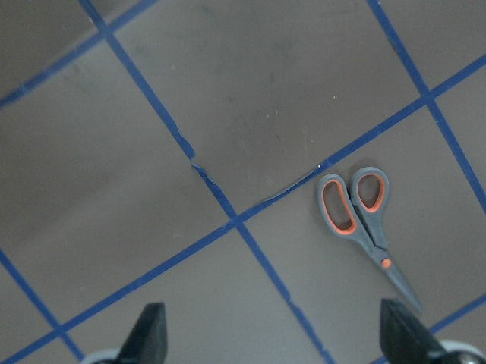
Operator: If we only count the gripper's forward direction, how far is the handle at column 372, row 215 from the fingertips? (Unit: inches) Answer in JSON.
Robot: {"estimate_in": 8.8}
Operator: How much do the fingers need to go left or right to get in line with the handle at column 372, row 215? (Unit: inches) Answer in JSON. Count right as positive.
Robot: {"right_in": 4.9}
